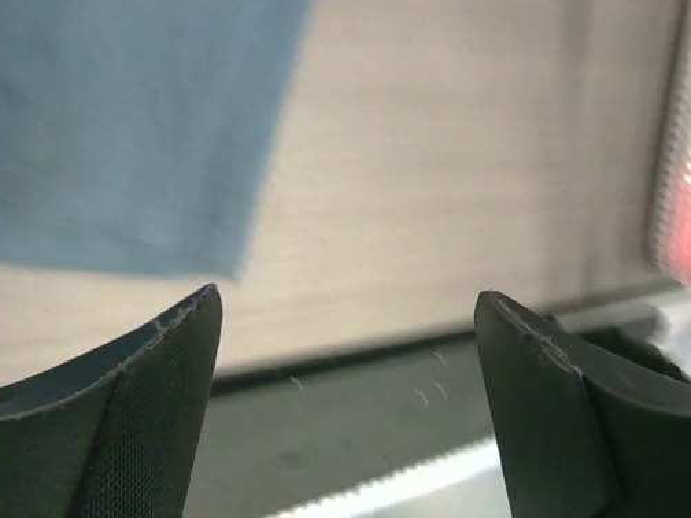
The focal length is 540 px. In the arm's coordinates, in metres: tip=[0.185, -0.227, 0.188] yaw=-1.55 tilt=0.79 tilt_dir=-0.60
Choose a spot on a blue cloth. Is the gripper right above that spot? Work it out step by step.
Blue cloth: pixel (111, 47)
Going straight down, the gripper lands at: (192, 199)
Error right in the image ≈ -0.033 m
Error up in the image ≈ 0.078 m
Image right, in the arm's axes = (cos(yaw), sin(yaw)) = (cos(-1.55), sin(-1.55)) = (0.021, -1.000)
Image up, in the arm's axes = (-sin(yaw), cos(yaw)) = (1.000, 0.021)
Move = error right × image right + error up × image up = -0.033 × (0.021, -1.000) + 0.078 × (1.000, 0.021) = (0.077, 0.035) m
Goal = tip + move = (0.185, -0.227) + (0.077, 0.035) = (0.262, -0.192) m
Distance to move = √(0.077² + 0.035²) = 0.085 m
Lined up (within 0.02 m)? 0.085 ≥ 0.02, so no
